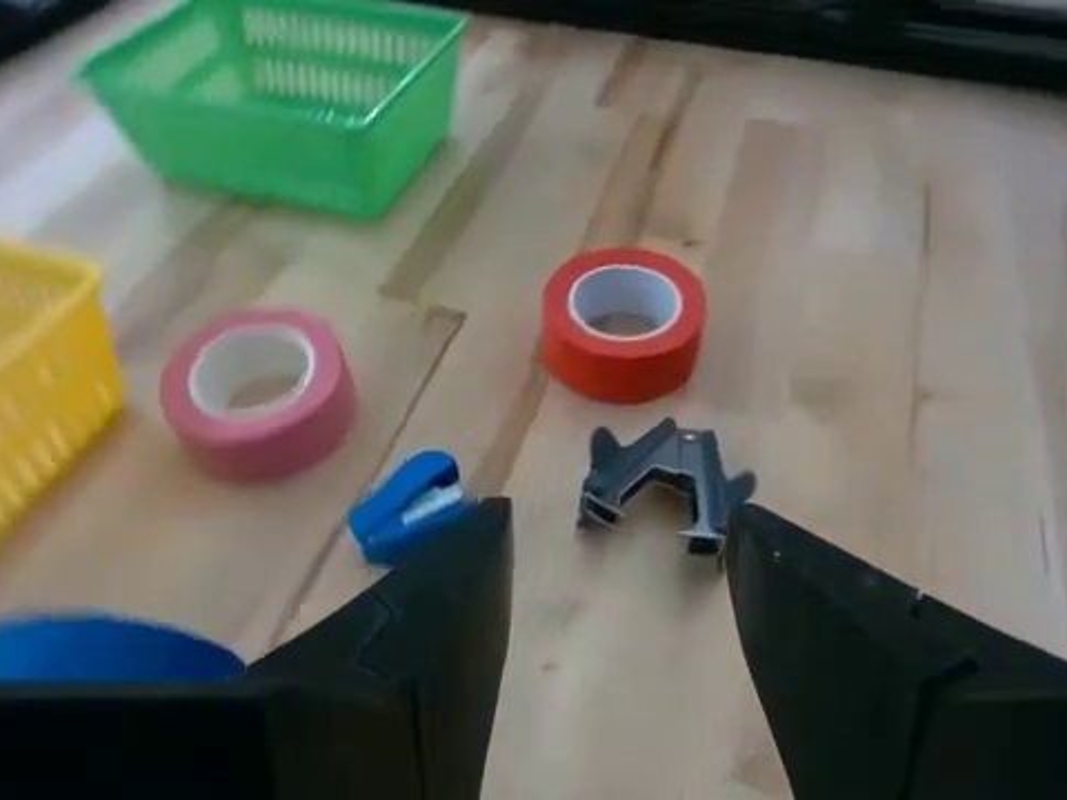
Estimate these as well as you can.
Estimate the camera's range to the pink tape roll seen at (261, 436). Reply in plain English. The distance from the camera to the pink tape roll seen at (261, 436) comes out to 228 mm.
In the real world, how wide is the pink tape roll seen at (261, 436)? Reply in plain English. Edge to edge, the pink tape roll seen at (261, 436) spans 57 mm.
Edge to edge, how wide is the red tape roll seen at (625, 281)? Reply in plain English. To fit around the red tape roll seen at (625, 281), the fingers should spread 57 mm.
Which sits further from the lens, the red tape roll seen at (625, 281) or the blue tape roll seen at (67, 647)? Reply in plain English. Of the blue tape roll seen at (67, 647) and the red tape roll seen at (625, 281), the one with the larger depth is the red tape roll.
Say how far the red tape roll seen at (625, 281) is from the blue tape roll seen at (67, 647). Reply in plain English. A straight line from the red tape roll seen at (625, 281) to the blue tape roll seen at (67, 647) would be 210 mm long.
